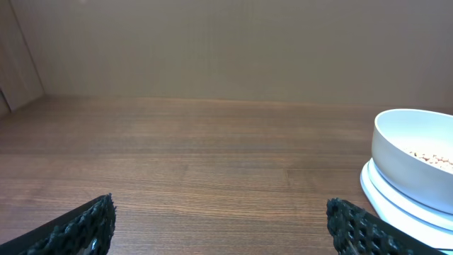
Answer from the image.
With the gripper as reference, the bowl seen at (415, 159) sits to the right.
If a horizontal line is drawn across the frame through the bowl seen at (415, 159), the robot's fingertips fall below it.
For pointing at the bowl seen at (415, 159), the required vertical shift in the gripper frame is down.
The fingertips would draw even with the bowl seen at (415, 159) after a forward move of 12.9 cm.
